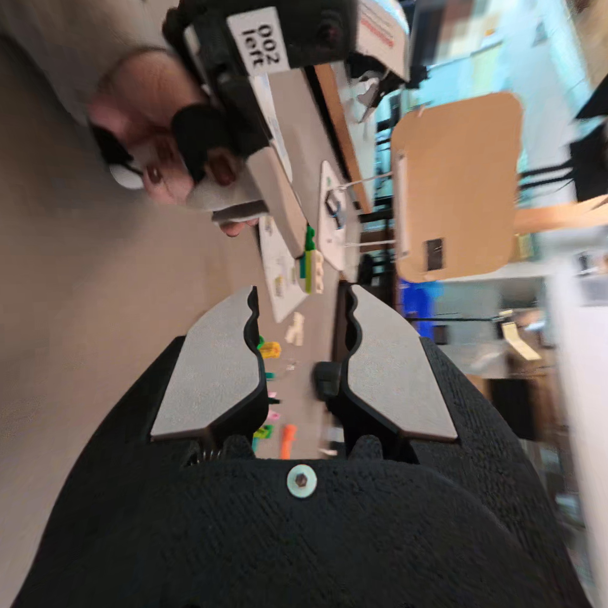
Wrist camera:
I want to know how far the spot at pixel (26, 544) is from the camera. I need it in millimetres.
~139 millimetres
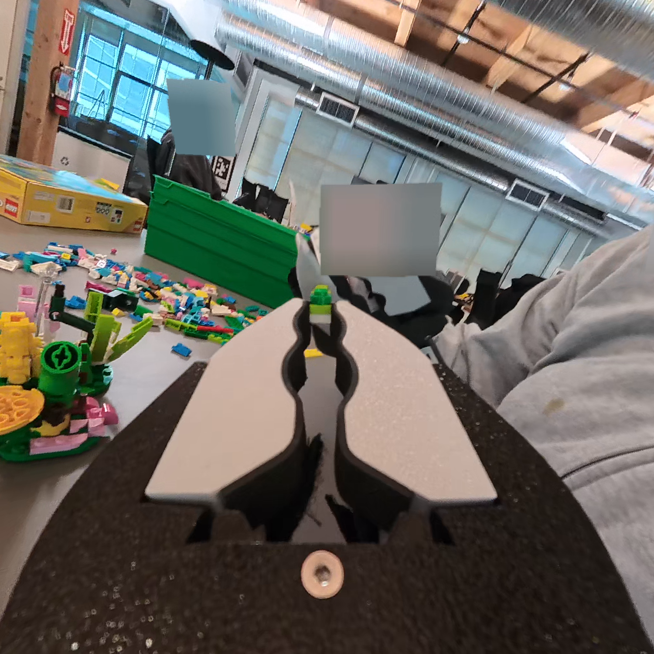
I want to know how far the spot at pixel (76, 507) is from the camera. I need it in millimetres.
~59 millimetres
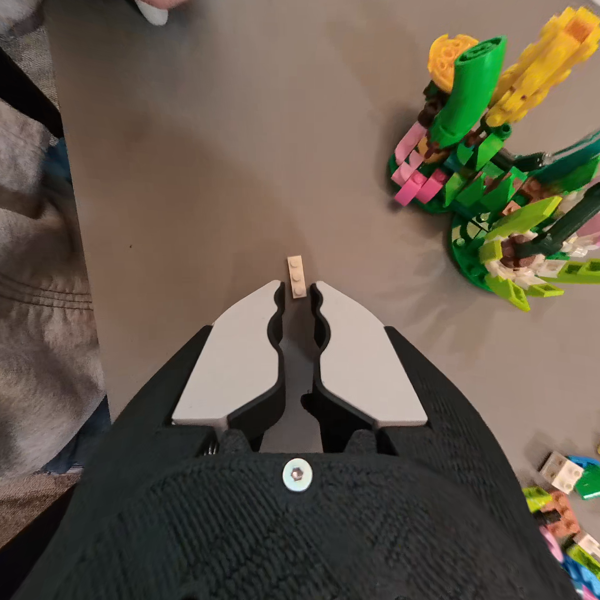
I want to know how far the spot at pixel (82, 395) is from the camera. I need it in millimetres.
~226 millimetres
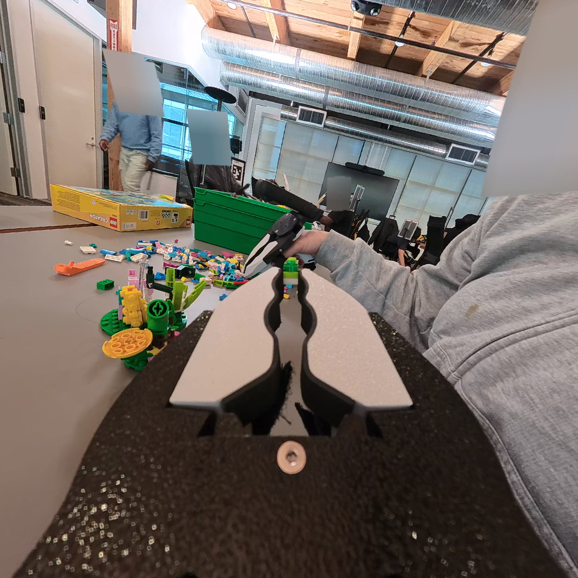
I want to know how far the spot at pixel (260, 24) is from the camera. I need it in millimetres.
~4012 millimetres
